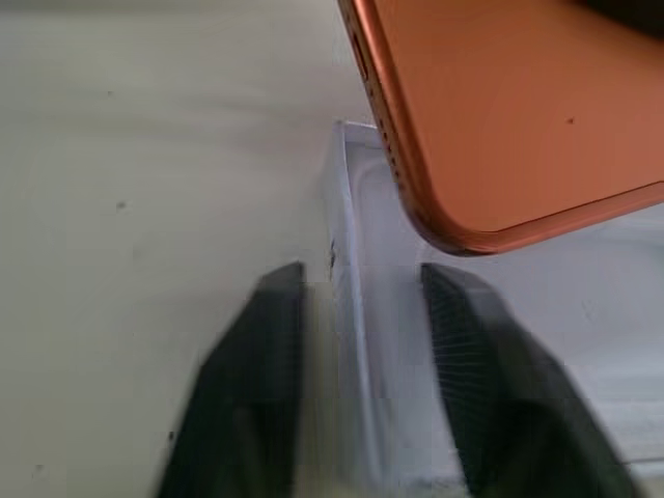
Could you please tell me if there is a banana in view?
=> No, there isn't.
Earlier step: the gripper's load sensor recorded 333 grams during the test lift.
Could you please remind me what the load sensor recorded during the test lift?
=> 333 grams
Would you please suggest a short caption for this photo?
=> Orange phone-like object above a white tray
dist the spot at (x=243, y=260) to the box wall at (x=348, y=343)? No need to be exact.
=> approximately 36 millimeters
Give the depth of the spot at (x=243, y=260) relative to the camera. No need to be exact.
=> approximately 108 millimeters
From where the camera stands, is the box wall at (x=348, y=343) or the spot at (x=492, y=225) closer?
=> the spot at (x=492, y=225)
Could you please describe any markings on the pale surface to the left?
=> It has a few small dark specks scattered across it.
